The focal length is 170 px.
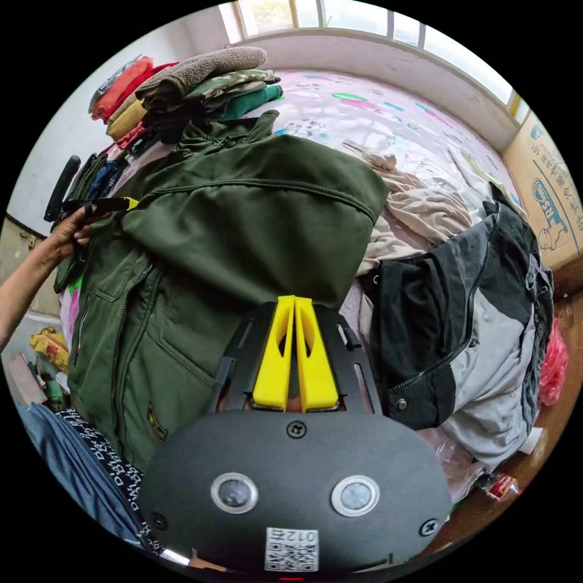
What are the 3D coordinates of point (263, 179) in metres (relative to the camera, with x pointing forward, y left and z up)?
(0.230, 0.047, 0.185)

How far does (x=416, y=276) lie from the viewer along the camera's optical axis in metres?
0.203

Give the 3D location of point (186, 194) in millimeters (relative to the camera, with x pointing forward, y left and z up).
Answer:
(257, 208, 199)

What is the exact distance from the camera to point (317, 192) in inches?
8.22

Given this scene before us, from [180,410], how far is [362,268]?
12.74 inches

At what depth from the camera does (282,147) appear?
0.209 metres

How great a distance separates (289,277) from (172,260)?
18.5 centimetres

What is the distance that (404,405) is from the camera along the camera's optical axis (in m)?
0.148

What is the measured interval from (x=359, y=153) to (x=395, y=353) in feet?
1.445

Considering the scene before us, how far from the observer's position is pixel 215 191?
243 mm

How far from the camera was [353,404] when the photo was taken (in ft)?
0.181

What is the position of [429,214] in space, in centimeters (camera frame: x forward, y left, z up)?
(23.2, -25.4, 15.1)

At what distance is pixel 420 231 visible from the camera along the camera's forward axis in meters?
0.238

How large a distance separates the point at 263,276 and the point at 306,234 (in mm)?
78

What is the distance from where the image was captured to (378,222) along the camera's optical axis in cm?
25.1

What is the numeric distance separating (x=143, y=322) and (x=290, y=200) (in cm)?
32.3

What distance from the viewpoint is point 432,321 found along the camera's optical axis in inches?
6.92

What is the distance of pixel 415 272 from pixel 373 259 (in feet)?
0.211

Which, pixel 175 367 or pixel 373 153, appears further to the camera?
pixel 373 153
